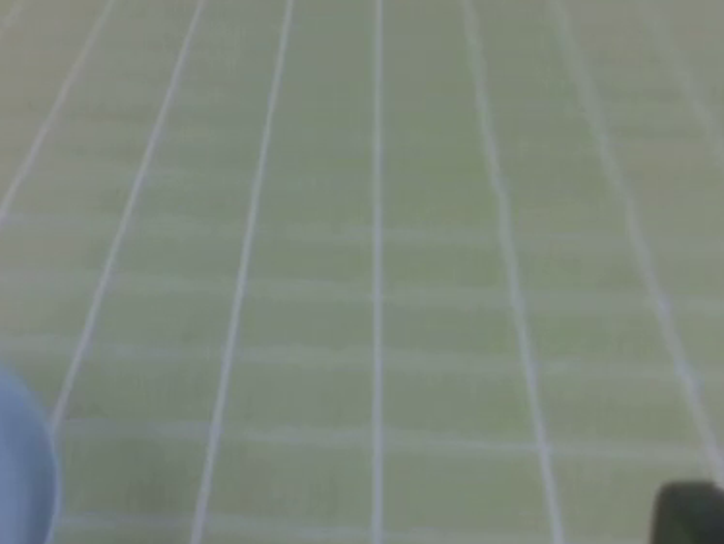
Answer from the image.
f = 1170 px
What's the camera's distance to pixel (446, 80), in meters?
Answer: 0.58
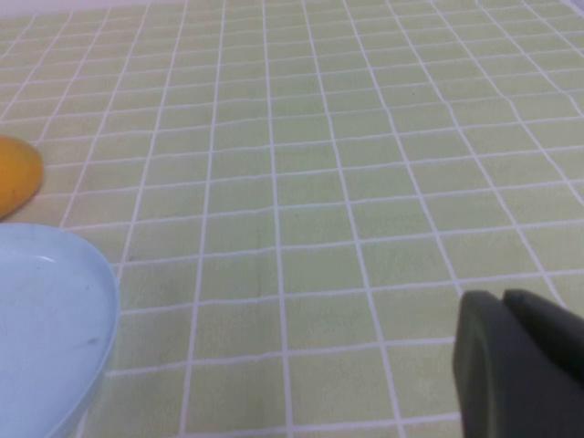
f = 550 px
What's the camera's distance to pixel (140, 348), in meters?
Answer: 0.30
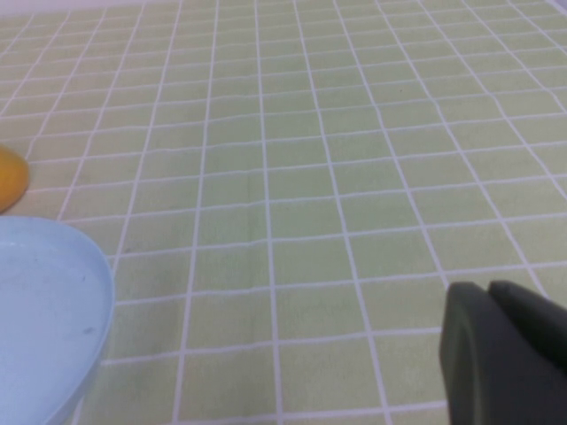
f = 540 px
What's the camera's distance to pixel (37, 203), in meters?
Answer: 0.40
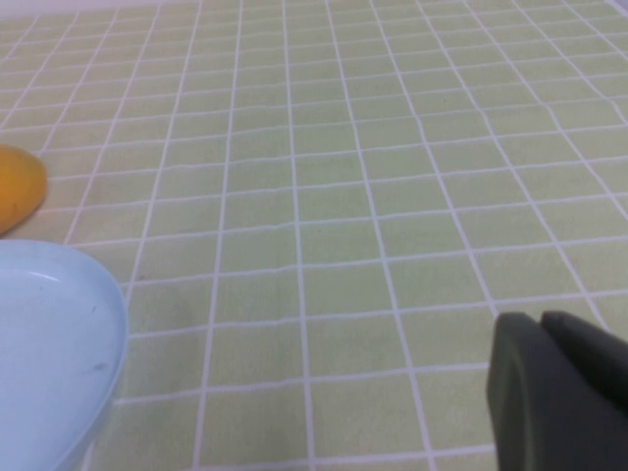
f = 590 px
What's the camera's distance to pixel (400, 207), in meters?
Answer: 0.39
